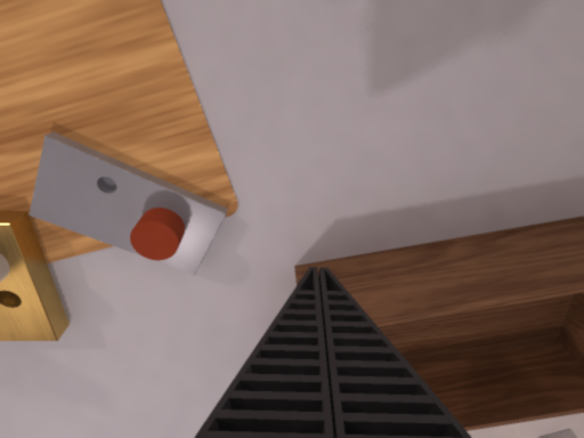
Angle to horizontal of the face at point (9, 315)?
Around 0°.
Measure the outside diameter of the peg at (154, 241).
Around 3 centimeters.
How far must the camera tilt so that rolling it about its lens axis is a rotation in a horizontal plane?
Around 29°.
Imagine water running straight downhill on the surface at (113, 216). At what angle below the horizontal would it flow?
Around 0°.
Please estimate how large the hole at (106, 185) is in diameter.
Around 1 centimeter.
